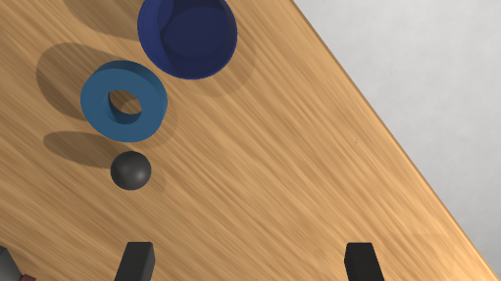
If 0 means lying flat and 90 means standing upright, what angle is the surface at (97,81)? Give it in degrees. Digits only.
0
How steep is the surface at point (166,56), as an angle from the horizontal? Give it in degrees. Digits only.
74
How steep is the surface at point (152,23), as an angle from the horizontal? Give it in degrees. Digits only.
72
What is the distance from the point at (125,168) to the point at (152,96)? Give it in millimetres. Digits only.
71
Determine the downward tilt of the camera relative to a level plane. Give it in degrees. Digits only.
59
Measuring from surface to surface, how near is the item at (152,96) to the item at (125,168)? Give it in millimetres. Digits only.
13
